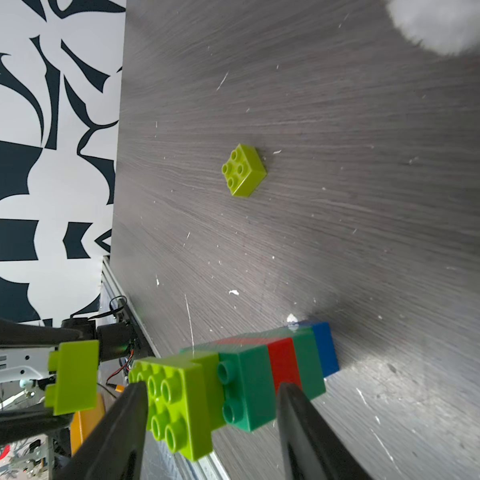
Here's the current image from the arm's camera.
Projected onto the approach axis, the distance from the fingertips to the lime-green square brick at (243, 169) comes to 18 cm.
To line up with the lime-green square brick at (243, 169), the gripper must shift right.
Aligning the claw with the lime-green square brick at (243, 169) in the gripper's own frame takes 2 cm to the right and 4 cm up.
